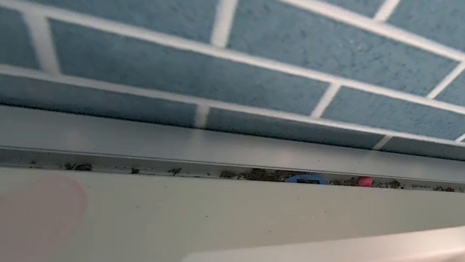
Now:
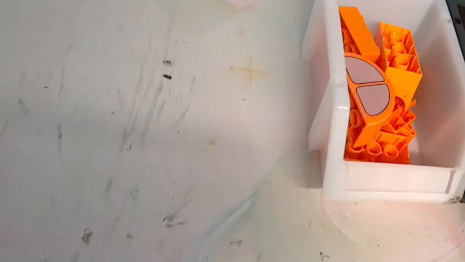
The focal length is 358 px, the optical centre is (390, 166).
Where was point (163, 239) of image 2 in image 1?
out of view
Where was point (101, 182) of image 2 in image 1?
out of view
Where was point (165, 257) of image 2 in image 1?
out of view
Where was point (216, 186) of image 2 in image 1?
out of view
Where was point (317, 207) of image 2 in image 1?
out of view
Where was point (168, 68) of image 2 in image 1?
out of view
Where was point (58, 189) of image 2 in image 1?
out of view
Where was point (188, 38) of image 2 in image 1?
out of view
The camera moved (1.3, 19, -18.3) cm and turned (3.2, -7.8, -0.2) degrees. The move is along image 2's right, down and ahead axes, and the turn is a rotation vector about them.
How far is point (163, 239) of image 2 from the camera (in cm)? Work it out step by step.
Match in image 1: out of view, so can't triangulate
Estimated depth: about 22.5 cm
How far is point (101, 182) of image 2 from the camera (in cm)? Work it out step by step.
Match in image 1: out of view, so can't triangulate
Estimated depth: about 22.5 cm
